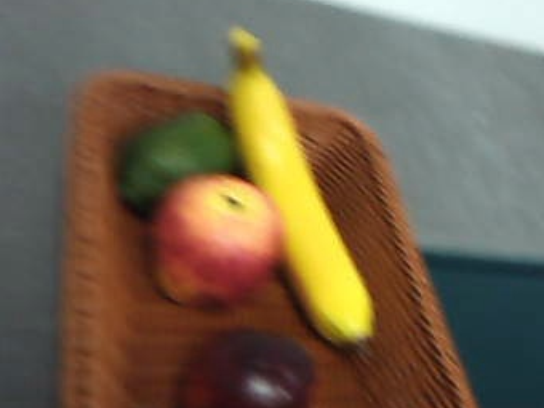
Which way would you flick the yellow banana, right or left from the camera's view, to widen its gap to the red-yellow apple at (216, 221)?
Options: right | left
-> right
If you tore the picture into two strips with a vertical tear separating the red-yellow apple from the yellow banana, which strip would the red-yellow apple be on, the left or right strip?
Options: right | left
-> left
